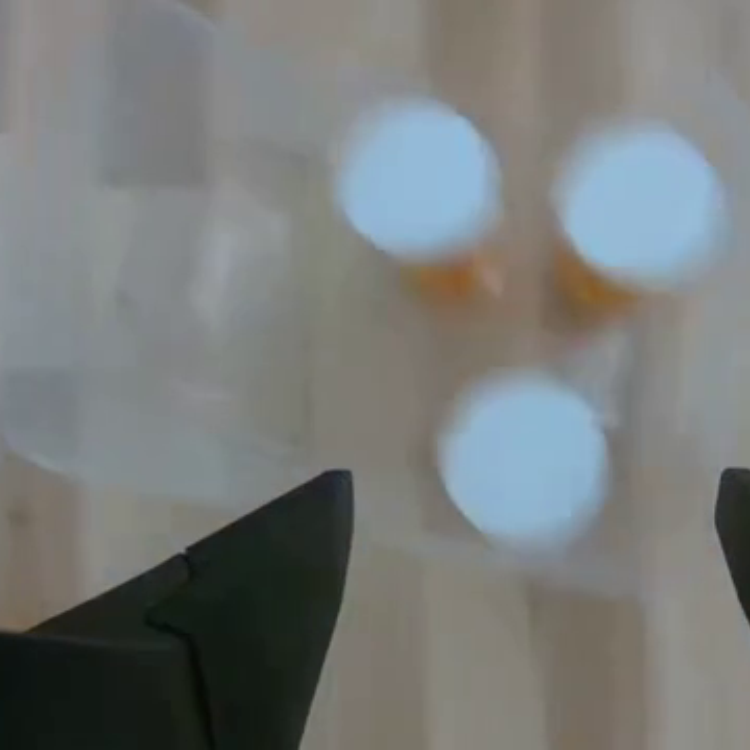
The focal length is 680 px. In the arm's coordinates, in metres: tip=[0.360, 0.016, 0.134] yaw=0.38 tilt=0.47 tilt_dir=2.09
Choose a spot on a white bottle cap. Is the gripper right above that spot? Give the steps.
White bottle cap: pixel (640, 194)
Spot straight below the gripper: (532, 476)
Gap right in the picture ≈ 0.032 m
Gap up in the picture ≈ 0.079 m
Picture right, in the arm's axes = (cos(yaw), sin(yaw)) = (cos(0.38), sin(0.38)) = (0.929, 0.371)
Picture up, in the arm's axes = (-sin(yaw), cos(yaw)) = (-0.371, 0.929)
Move = gap right * picture right + gap up * picture up = 0.032 * (0.929, 0.371) + 0.079 * (-0.371, 0.929) = (0.000, 0.085) m
New position = tip + move = (0.360, 0.016) + (0.000, 0.085) = (0.360, 0.101) m
Distance to move = sqrt(0.000^2 + 0.085^2) = 0.085 m
Lined up (within 0.02 m)? 0.085 >= 0.02, so no
